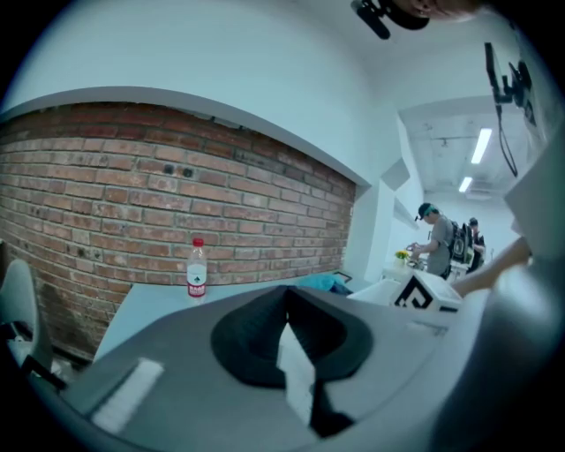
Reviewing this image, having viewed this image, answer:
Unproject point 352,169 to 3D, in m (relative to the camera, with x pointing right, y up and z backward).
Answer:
(0.404, 0.303, -0.710)

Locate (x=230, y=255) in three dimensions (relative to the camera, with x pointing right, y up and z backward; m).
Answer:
(-0.227, -0.147, -0.533)

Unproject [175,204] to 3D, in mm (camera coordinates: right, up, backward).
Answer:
(-395, 60, -401)

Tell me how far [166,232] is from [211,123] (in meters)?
0.457

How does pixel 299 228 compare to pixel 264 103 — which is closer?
pixel 264 103

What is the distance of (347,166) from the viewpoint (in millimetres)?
679

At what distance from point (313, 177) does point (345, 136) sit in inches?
12.35

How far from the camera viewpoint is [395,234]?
5.880ft

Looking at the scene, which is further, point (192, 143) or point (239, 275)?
point (239, 275)

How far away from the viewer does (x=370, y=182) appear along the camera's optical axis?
0.849m

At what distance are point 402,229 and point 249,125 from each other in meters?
2.872

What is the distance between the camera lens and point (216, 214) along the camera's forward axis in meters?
0.488

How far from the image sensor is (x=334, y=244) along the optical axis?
0.901 metres

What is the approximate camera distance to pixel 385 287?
0.298 metres

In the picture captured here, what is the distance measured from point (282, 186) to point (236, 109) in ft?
1.244

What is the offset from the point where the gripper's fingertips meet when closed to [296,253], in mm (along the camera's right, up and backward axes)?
(57, -129, -614)

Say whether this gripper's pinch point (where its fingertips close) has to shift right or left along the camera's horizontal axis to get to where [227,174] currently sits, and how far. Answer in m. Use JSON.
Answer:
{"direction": "left", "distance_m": 0.236}

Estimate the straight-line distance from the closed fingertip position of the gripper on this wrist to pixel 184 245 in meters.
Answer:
0.504

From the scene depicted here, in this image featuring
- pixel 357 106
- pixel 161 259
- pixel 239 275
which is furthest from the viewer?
pixel 357 106

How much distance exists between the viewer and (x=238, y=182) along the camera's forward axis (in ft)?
1.705

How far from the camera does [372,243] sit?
84.2 centimetres

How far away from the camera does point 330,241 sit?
2.871ft

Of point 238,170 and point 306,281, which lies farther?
point 306,281

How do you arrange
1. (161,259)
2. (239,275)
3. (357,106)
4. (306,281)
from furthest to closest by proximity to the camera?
1. (357,106)
2. (306,281)
3. (239,275)
4. (161,259)

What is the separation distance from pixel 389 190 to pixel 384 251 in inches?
20.97

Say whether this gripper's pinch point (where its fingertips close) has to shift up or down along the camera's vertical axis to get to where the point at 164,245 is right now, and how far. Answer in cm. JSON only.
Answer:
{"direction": "down", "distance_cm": 3.9}

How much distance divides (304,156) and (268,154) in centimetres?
21.4
